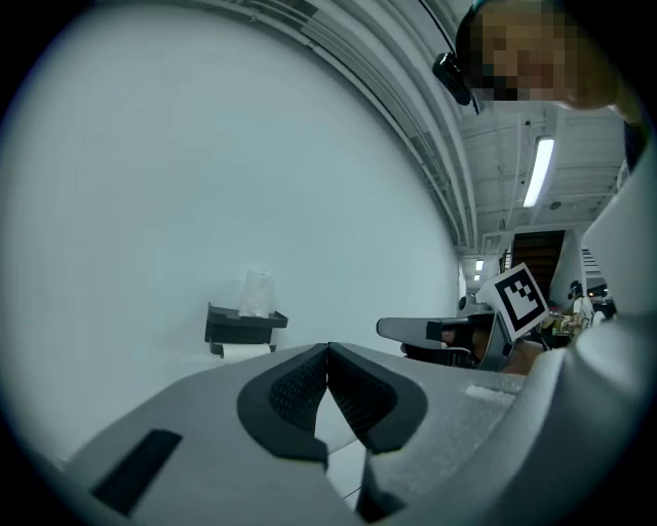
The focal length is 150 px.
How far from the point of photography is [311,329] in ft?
1.660

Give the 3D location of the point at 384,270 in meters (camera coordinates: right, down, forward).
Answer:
(0.307, 0.047, 0.824)

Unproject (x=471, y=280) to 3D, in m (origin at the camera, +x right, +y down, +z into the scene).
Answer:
(5.152, 0.677, 4.396)

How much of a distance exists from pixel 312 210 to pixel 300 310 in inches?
13.68

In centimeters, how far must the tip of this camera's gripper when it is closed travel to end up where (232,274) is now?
35.9

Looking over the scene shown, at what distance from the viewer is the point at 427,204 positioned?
1.582m

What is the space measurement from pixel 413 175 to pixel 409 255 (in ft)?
3.015

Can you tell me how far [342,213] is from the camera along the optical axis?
630 millimetres

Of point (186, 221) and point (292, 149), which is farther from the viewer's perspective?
point (292, 149)

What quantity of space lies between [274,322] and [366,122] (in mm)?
1297

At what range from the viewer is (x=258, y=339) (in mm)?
370

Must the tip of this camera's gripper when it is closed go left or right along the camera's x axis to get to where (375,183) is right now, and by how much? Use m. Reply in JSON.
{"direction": "right", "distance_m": 0.263}

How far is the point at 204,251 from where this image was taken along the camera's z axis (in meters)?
0.318

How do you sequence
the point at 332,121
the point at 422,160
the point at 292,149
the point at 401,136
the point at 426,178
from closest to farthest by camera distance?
1. the point at 292,149
2. the point at 332,121
3. the point at 401,136
4. the point at 422,160
5. the point at 426,178

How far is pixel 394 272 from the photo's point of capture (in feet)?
2.976

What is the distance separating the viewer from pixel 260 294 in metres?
0.336

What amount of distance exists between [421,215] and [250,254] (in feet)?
5.085

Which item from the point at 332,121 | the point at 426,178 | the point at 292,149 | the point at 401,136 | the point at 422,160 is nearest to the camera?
the point at 292,149

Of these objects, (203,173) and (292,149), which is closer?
(203,173)

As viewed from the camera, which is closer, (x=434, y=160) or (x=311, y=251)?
(x=311, y=251)

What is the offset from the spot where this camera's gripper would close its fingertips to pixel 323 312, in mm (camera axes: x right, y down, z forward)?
(-25, 130, 434)

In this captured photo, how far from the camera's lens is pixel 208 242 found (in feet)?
1.067

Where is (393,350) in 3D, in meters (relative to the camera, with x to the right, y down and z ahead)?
(0.427, 0.583, 0.893)

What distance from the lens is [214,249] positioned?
0.333 metres

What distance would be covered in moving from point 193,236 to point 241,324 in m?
0.238

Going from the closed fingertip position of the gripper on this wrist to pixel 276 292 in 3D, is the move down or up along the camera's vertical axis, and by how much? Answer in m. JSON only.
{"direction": "down", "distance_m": 0.035}

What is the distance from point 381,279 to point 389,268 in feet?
0.374
